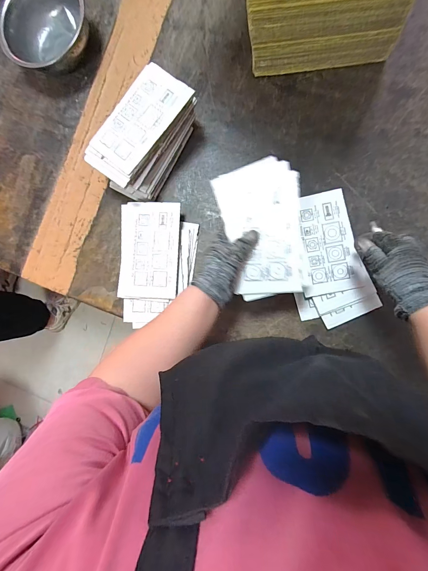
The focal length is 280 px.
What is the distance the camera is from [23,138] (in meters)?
0.569

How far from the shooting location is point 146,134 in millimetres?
437

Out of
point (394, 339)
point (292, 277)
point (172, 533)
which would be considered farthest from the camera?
point (394, 339)

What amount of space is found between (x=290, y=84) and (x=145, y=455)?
1.951ft

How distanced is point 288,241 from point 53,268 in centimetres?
44.8

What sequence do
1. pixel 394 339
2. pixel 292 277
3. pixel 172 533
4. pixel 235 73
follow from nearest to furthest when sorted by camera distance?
1. pixel 172 533
2. pixel 292 277
3. pixel 394 339
4. pixel 235 73

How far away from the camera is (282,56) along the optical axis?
46.3cm

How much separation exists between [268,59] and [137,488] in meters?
0.602

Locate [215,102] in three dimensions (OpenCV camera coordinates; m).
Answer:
(0.004, -0.336, 0.512)

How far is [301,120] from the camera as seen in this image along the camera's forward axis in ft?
1.599

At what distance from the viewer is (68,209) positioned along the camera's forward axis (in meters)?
0.546

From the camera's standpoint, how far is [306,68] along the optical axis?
0.483m

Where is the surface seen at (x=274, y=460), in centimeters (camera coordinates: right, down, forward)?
(3.6, 10.3, 16.3)

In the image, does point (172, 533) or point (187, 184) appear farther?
point (187, 184)

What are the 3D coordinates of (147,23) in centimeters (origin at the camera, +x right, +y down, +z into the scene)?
(-12.8, -50.6, 53.8)

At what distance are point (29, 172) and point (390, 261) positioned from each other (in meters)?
0.664

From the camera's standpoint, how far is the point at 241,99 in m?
0.507

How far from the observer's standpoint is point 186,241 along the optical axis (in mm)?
495

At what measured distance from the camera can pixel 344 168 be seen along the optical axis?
1.557 feet

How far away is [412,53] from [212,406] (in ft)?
2.136

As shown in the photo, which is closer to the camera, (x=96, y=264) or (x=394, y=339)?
(x=394, y=339)

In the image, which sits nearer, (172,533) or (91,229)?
(172,533)

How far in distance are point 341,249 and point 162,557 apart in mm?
440
